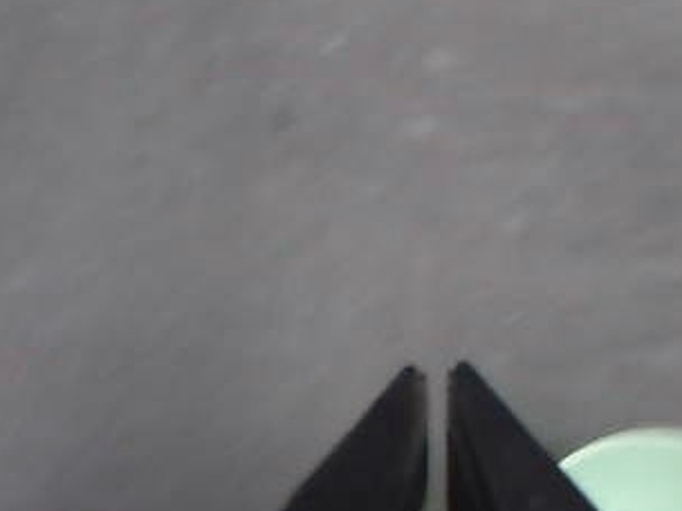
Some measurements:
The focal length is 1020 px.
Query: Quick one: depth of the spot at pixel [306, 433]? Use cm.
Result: About 38.2 centimetres.
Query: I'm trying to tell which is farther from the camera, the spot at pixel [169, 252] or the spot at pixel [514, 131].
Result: The spot at pixel [514, 131].
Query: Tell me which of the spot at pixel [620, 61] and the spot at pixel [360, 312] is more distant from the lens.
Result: The spot at pixel [620, 61].
